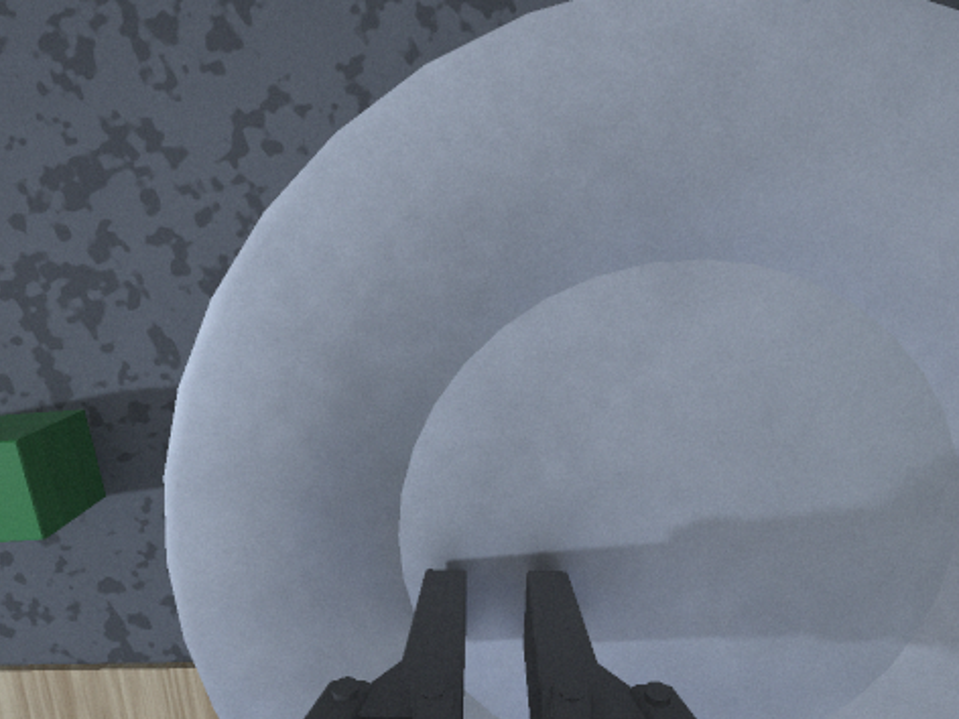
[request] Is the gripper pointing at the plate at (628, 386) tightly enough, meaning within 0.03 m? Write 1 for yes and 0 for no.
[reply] 0
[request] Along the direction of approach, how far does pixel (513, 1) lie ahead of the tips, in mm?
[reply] Around 16 mm forward.
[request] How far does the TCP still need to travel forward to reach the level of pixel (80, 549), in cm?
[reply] Around 1.1 cm to go.
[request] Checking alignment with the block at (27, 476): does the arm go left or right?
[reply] That's left.
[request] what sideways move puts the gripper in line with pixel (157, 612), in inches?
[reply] Something like 3.5 in to the left.
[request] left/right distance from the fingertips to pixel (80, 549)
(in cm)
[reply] My estimate is 10.5 cm to the left.
